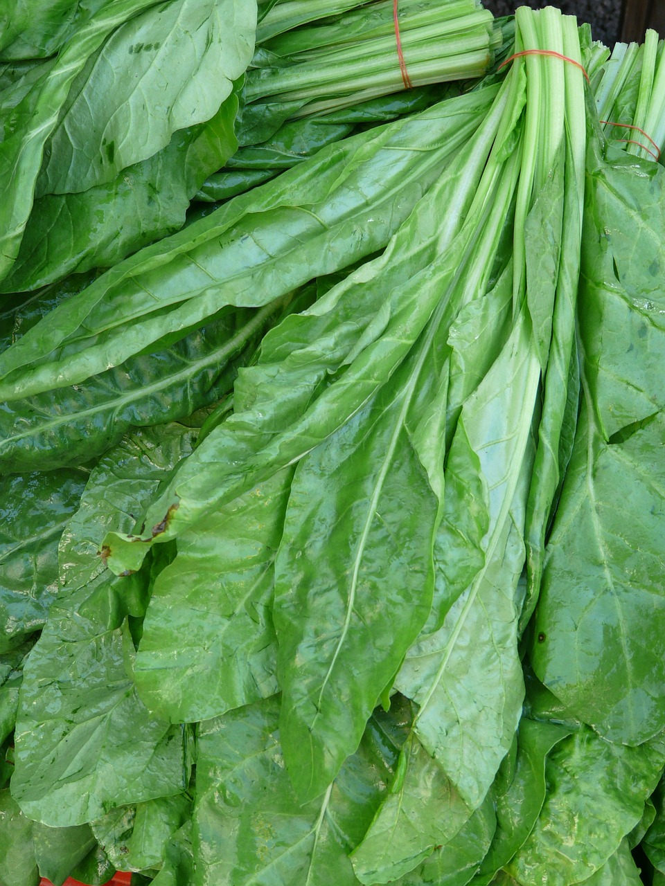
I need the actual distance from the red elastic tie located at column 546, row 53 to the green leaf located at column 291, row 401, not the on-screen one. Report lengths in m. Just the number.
0.274
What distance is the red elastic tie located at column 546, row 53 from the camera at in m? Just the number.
0.733
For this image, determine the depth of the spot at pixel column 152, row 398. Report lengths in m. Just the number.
0.765
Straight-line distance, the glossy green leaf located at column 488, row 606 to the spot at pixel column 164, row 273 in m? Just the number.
0.269
